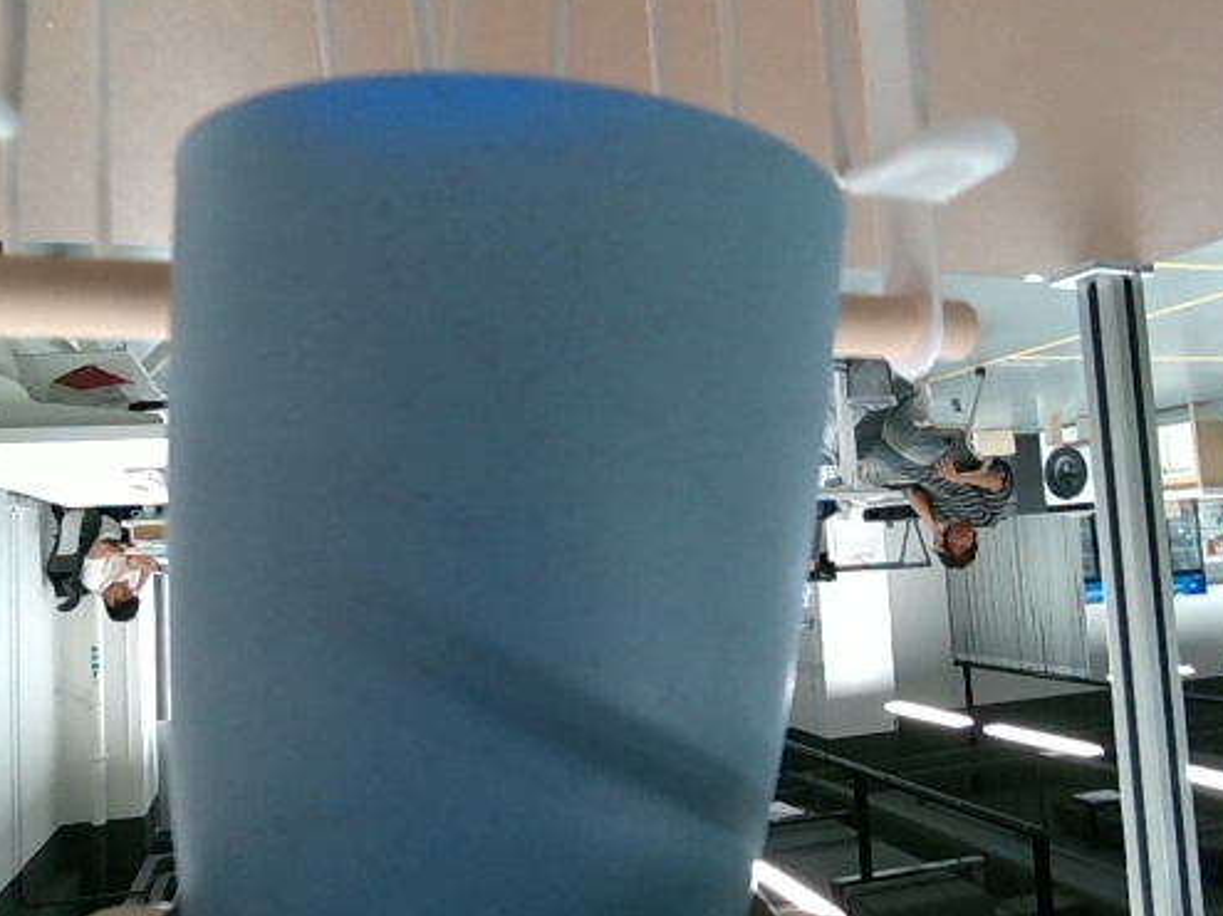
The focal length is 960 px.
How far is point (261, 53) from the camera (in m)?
0.394
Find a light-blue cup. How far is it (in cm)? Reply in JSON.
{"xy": [503, 325], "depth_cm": 8.0}
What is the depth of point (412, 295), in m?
0.080
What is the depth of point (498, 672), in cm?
8.4
